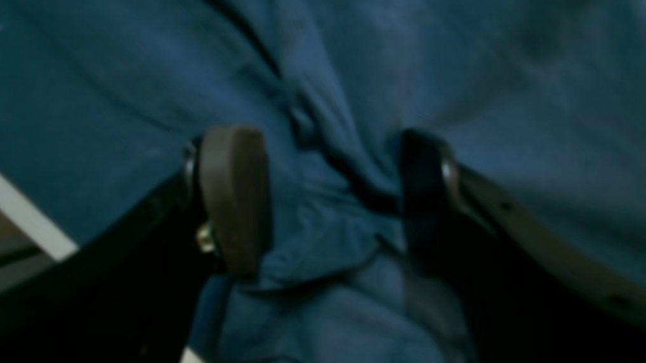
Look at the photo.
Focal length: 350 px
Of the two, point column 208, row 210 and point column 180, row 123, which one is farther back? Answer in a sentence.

My answer is point column 180, row 123.

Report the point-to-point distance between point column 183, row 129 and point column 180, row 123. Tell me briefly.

Looks like 0.2 cm.

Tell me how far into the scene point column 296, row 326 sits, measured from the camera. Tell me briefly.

Around 11.3 cm.

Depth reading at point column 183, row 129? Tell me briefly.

About 11.4 cm.

